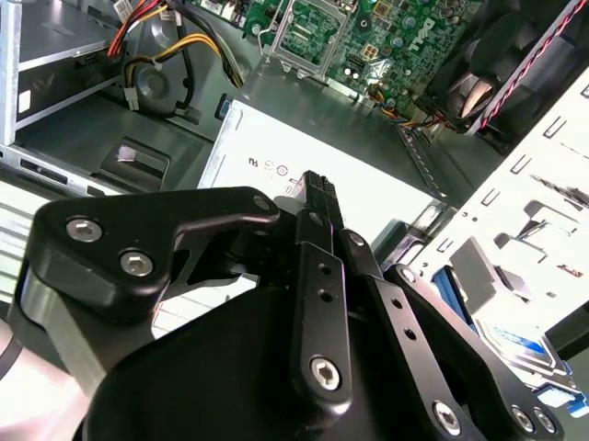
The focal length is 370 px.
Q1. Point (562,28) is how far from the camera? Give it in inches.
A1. Looks like 6.3 inches.

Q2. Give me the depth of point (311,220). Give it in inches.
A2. I'd say 4.8 inches.

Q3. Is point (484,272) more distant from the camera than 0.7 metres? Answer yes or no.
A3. No

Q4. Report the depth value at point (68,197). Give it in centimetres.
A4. Estimated at 22.0 centimetres.

